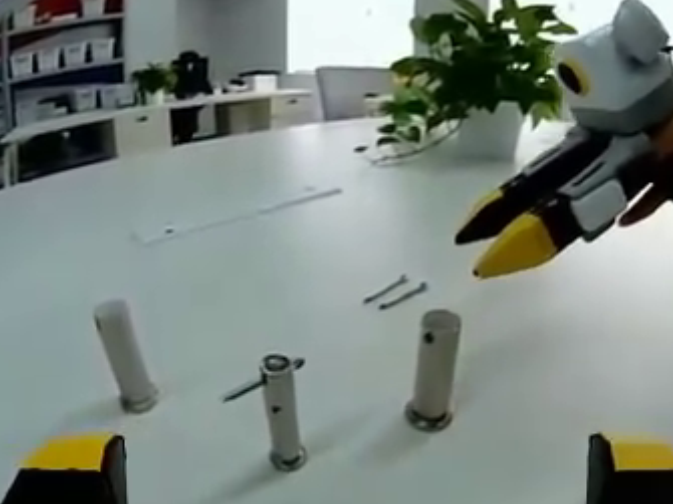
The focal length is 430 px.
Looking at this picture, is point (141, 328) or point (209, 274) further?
point (209, 274)

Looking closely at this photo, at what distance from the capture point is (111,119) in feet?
8.306

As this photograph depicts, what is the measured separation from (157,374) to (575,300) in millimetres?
332

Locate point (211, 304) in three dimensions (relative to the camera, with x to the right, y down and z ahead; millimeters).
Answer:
(-100, 42, 329)

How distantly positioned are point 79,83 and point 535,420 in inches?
216.62

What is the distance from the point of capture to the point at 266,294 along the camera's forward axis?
0.343 meters

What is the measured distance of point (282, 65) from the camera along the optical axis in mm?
4365

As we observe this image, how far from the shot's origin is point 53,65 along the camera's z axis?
12.516 ft

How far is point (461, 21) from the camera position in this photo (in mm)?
755

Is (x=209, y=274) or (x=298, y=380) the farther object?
(x=209, y=274)

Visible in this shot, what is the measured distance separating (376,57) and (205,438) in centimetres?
359.1

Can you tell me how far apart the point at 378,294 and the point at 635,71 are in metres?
0.253

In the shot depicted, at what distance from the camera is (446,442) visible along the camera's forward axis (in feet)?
0.659

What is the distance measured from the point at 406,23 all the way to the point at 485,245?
3.145 m

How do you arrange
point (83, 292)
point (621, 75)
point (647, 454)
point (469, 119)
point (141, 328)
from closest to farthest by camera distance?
point (647, 454) → point (621, 75) → point (141, 328) → point (83, 292) → point (469, 119)

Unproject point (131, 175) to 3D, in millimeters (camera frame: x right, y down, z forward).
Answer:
(-397, -148, 746)

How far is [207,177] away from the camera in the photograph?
27.55 inches

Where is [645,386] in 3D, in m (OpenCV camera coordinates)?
(0.207, 0.090, 0.219)

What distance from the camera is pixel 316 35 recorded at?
3.815m

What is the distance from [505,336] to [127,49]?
18.428 feet

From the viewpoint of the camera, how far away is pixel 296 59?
4.150 metres

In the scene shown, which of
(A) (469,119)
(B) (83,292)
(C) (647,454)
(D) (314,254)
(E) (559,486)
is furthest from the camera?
(A) (469,119)
